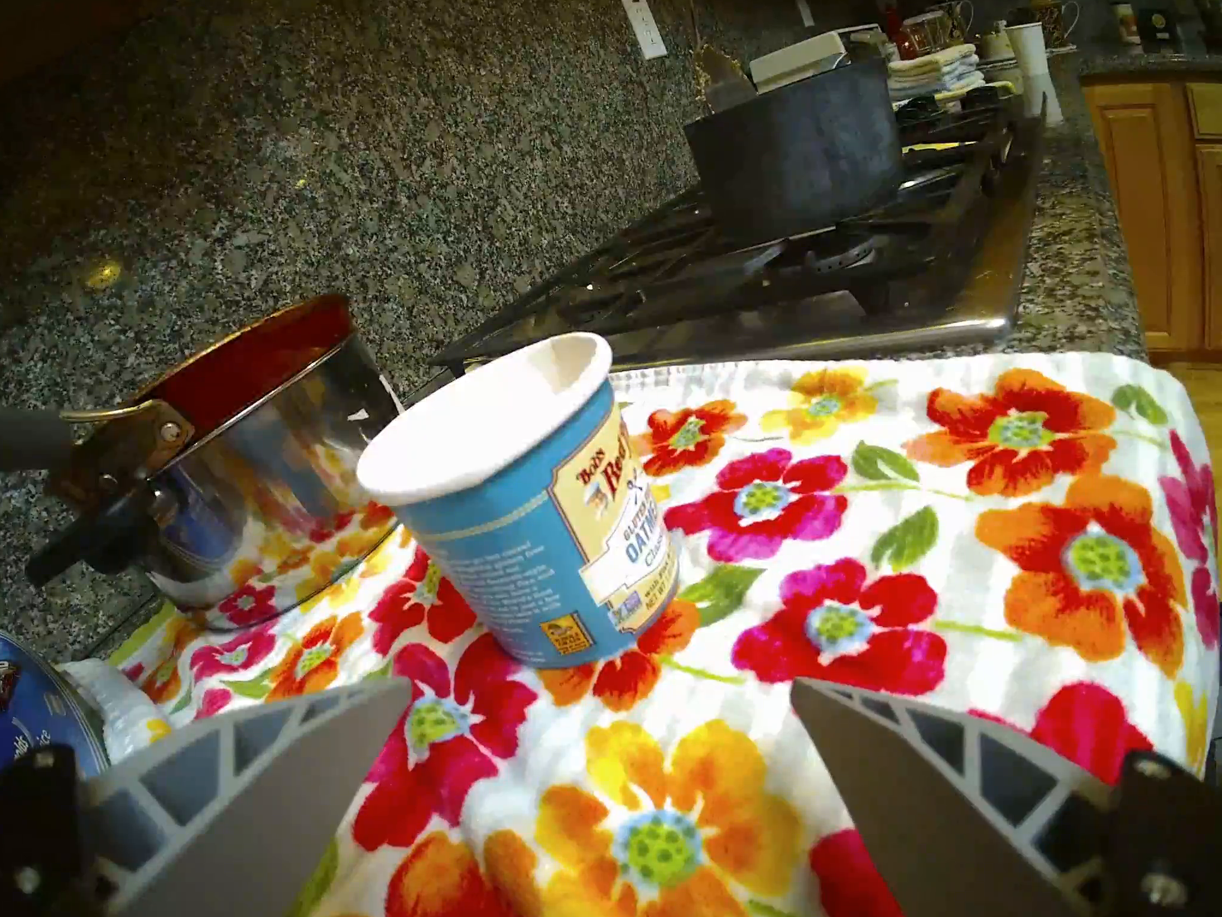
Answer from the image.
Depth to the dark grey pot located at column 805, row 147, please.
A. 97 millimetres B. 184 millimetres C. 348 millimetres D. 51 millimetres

C. 348 millimetres

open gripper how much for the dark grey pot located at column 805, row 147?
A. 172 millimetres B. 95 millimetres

B. 95 millimetres

